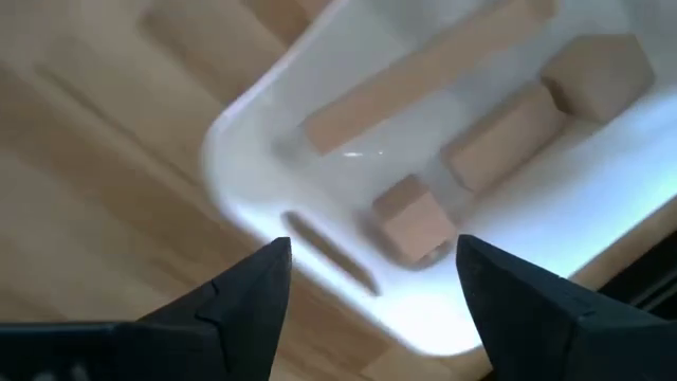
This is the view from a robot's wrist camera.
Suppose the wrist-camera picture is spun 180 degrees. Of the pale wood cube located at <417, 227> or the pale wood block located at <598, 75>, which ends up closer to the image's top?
The pale wood cube
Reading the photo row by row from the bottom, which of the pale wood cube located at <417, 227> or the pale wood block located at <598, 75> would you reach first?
The pale wood cube
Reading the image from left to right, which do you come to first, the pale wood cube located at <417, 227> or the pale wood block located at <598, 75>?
The pale wood cube
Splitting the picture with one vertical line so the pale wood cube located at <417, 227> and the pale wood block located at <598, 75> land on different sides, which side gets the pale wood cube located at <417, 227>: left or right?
Left
